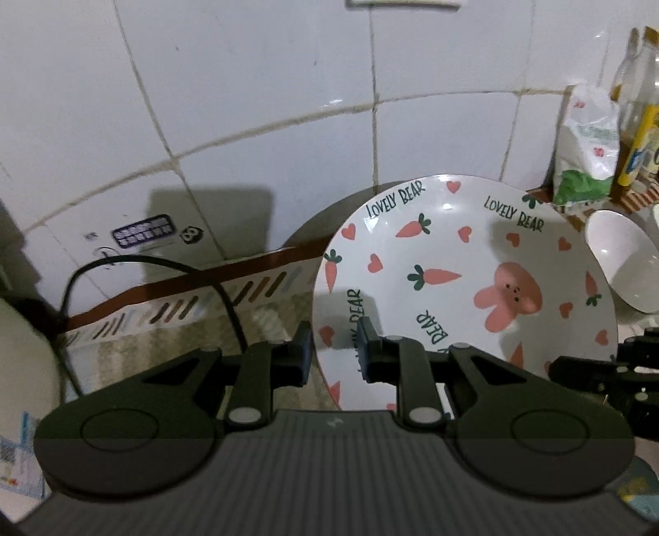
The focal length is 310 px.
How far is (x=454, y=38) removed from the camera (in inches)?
6.83

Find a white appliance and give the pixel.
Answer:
[20,363]

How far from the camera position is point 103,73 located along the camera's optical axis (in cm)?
12.9

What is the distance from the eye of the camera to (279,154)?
21.9cm

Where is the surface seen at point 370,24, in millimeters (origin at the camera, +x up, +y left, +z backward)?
(150, -25, -159)

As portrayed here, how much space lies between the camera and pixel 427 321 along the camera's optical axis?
0.596ft

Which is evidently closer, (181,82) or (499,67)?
(181,82)

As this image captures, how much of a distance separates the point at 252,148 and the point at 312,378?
175mm

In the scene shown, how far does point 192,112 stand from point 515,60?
0.264 metres

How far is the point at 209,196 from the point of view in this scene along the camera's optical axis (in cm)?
22.9

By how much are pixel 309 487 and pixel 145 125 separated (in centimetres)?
21.9

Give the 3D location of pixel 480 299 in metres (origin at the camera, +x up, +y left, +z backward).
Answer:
(-0.030, -0.098, -0.185)

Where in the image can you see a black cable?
(163, 261)

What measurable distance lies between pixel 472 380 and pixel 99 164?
0.255 metres

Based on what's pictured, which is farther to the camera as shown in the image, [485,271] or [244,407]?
[485,271]

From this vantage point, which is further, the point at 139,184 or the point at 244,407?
the point at 139,184

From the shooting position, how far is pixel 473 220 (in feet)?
0.661

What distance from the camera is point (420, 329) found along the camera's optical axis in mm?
179

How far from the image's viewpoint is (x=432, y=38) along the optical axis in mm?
172
